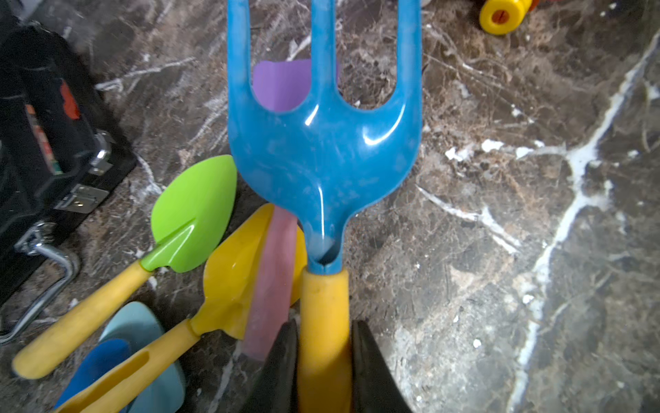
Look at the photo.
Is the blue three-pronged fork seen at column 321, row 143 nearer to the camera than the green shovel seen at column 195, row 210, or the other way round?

blue three-pronged fork

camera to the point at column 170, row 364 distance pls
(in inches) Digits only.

6.2

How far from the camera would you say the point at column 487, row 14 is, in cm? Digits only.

16.5

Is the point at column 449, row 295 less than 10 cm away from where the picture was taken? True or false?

false

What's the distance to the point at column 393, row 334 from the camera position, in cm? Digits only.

15.3

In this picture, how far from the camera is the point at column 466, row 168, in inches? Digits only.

6.4

